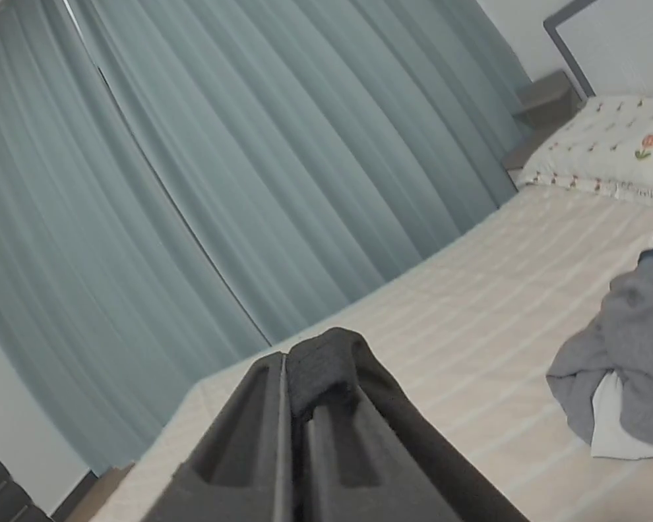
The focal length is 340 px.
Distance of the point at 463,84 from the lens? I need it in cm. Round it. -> Approximately 134 centimeters.
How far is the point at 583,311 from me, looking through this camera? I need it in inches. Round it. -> Approximately 21 inches.
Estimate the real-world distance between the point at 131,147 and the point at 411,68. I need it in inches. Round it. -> Approximately 53 inches.
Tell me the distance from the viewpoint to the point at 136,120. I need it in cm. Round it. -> Approximately 133 centimeters.
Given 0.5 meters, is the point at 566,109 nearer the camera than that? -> No.
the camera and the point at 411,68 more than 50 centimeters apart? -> Yes.
